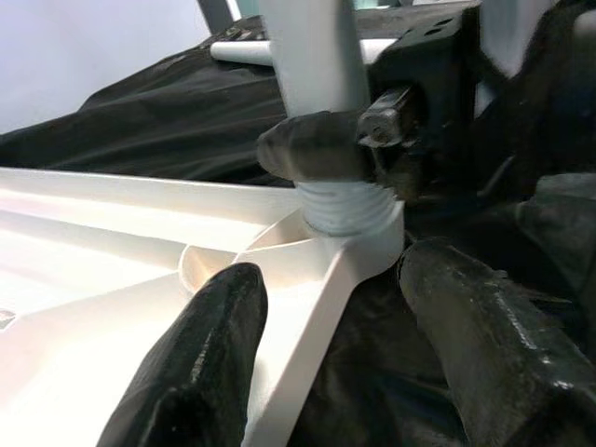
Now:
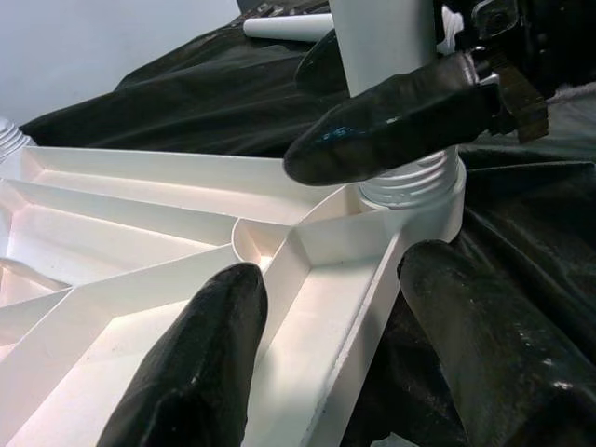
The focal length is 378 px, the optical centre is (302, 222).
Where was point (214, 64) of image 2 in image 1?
[180, 86]
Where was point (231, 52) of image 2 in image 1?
[197, 75]
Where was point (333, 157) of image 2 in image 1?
moved
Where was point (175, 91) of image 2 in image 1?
[139, 113]
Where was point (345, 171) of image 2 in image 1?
moved
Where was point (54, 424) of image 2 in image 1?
out of view
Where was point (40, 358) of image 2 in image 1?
out of view
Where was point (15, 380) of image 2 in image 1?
out of view
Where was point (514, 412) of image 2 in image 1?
on the gripper
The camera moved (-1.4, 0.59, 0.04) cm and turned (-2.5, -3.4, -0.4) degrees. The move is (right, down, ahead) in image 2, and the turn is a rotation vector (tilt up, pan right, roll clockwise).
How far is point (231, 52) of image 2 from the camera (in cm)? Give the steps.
In image 1: (197, 75)
Lens distortion: small
Without the rotation = (197, 75) rotated by (2.5, 3.4, 0.4) degrees = (220, 57)
Disparity in x = 220 - 231 = -11 px
Pixels from centre = 220 - 302 = -82 px
Depth = (focal length · move right - pixels from centre · move ahead) / disparity = (378 · (-1.4) - (-82) · 0.04) / (-11) = (-529.2 - (-3.28)) / (-11) = -525.92 / (-11) = 47.8 cm
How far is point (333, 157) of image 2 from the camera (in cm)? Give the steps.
In image 1: it moved, so can't triangulate
Depth by eye ≈ 11.6 cm
